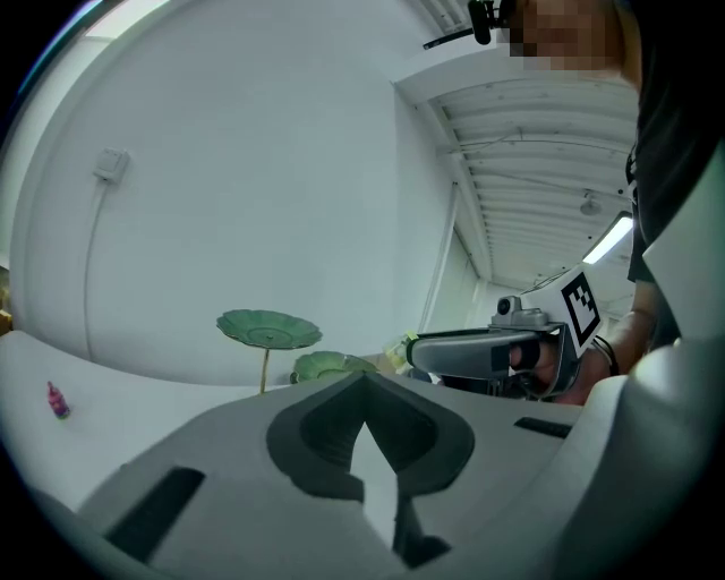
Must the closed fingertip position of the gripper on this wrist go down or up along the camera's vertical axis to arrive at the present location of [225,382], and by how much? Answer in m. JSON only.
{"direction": "down", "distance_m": 0.297}

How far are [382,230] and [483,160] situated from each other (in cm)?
148.3

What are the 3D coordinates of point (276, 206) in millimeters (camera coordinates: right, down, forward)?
(-282, -270, 514)

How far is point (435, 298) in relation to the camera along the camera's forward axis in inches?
60.90

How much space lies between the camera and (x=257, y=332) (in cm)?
26.1

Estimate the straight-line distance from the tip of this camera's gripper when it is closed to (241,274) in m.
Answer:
0.546

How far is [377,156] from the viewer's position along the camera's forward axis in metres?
0.761

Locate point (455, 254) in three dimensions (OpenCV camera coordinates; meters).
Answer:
(1.447, -0.495, 2.385)

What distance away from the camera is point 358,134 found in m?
0.650

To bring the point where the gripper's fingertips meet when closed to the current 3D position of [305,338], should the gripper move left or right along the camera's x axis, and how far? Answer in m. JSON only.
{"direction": "left", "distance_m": 0.101}

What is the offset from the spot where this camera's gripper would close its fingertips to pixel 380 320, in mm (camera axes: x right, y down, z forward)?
(112, 153, 935)

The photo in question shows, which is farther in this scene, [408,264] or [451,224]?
[451,224]

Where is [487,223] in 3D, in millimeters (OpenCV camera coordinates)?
(2003, -998, 2254)

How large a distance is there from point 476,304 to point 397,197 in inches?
181.80

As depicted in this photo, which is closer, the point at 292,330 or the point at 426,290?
the point at 292,330

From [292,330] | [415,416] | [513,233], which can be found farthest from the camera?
[513,233]

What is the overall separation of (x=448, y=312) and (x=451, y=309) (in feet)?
0.665

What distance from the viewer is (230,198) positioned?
1.340 feet

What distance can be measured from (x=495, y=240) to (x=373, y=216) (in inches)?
119.12

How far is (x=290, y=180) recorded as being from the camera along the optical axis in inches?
20.47

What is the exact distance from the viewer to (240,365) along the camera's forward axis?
1.704ft

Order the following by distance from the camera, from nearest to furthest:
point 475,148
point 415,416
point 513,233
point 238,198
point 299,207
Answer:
point 415,416, point 238,198, point 299,207, point 475,148, point 513,233

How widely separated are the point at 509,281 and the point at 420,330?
4.365 m

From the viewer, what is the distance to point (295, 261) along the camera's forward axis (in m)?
0.604

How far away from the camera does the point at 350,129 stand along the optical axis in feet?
2.022

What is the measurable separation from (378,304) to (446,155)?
137.0 cm

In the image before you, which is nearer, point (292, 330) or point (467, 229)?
point (292, 330)
